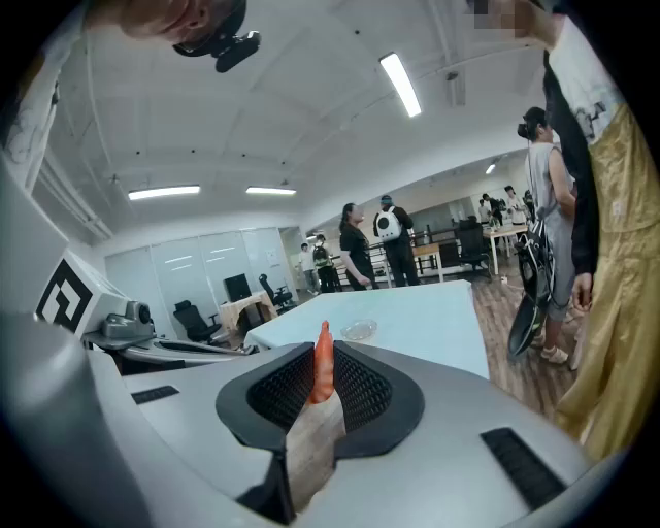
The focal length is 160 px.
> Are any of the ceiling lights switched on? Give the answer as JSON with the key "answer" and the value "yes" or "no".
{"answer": "yes"}
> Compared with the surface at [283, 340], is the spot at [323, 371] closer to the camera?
yes
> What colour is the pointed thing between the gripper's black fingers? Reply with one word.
Orange
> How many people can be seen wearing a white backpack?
One person is wearing a white backpack.
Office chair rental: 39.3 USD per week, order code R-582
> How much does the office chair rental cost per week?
The office chair rental costs 39.3 USD per week.
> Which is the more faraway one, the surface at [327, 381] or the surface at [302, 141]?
surface at [302, 141]
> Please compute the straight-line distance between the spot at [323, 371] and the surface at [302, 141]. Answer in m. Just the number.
3.90
